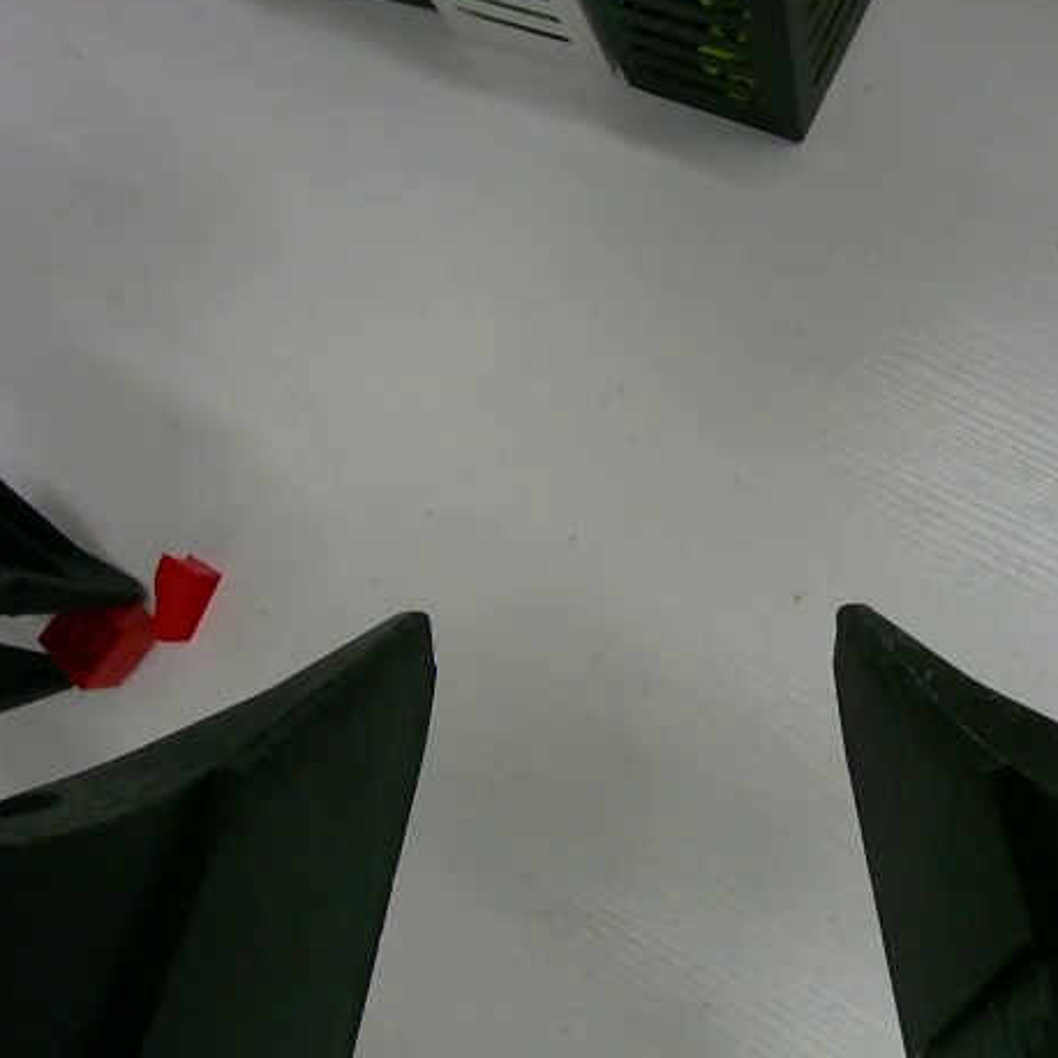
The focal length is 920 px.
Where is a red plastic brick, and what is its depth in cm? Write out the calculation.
Location: (98, 647)
Edge pixels: (94, 610), (101, 688)
Size in pixels = √((101 - 94)² + (688 - 610)²) = 78 px
Actual size ≈ 3.2 cm
Distance from the camera = focal length · actual size / size in pixels = 920 · 3.2 / 78 = 37.7 cm
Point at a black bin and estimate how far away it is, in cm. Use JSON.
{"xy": [740, 35], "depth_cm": 28.6}
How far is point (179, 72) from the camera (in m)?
0.408
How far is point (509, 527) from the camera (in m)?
0.353
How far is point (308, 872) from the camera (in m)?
0.096
